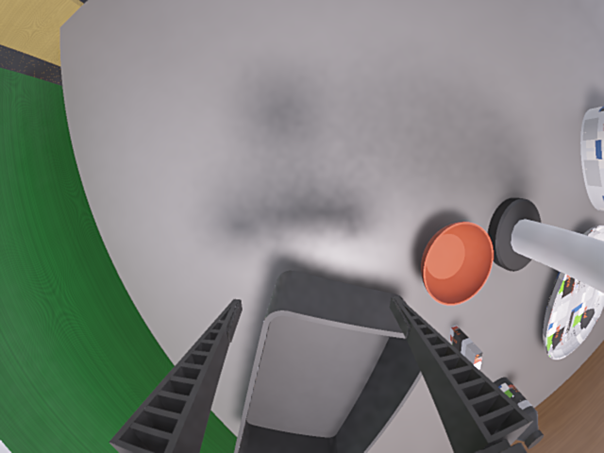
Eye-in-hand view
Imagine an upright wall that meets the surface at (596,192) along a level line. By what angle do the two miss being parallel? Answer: 1°.
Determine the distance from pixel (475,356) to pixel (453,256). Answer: 5 in.
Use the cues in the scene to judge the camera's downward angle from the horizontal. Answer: 80°.
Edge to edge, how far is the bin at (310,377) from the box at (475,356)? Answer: 3 in.
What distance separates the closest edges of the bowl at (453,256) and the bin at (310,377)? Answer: 1 in.
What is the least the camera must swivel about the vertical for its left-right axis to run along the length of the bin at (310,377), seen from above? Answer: 75°.
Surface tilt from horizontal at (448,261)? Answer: 0°.
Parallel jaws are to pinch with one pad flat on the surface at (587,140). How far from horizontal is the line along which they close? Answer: 1°.
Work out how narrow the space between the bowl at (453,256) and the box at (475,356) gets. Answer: 2 in.
